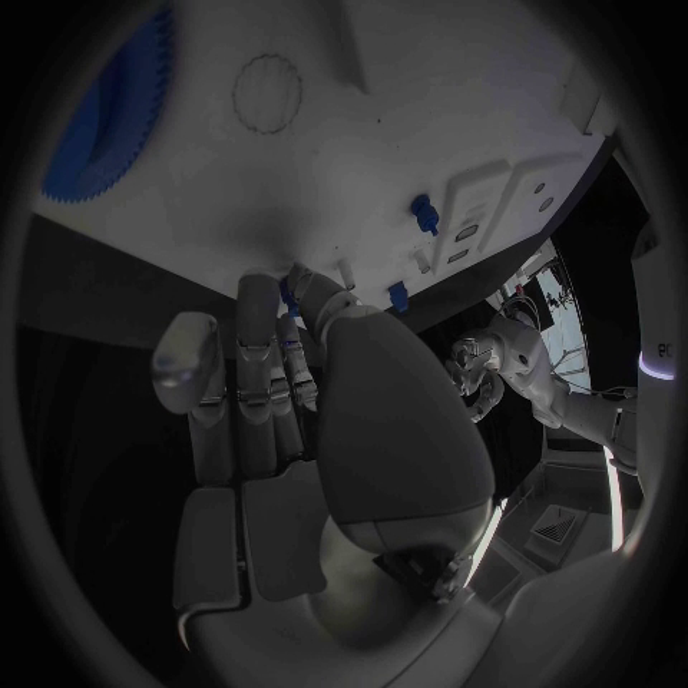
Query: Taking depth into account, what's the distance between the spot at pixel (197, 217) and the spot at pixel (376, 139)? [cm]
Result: As the crow flies, the spot at pixel (197, 217) to the spot at pixel (376, 139) is 8.4 centimetres.
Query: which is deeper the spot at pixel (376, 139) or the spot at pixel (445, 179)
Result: In this photo, of the spot at pixel (376, 139) and the spot at pixel (445, 179), the more distant one is the spot at pixel (445, 179).
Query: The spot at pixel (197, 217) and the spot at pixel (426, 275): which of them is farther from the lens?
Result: Out of the spot at pixel (197, 217) and the spot at pixel (426, 275), the one further from the camera is the spot at pixel (426, 275).
